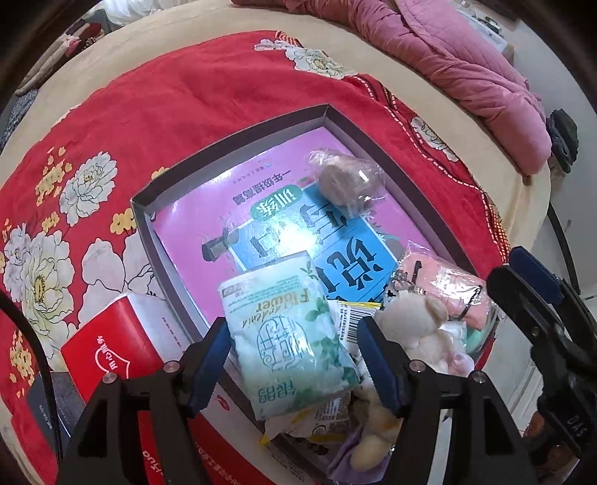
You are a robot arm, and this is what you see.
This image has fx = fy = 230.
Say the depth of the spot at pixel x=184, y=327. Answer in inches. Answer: 5.5 in
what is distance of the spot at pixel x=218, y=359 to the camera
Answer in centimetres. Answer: 9.2 cm
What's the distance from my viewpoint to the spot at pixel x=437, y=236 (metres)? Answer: 0.198 m
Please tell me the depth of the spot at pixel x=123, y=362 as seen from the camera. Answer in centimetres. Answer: 8.1 cm
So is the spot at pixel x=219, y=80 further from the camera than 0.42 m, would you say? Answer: No
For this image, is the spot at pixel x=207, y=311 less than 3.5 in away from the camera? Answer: No
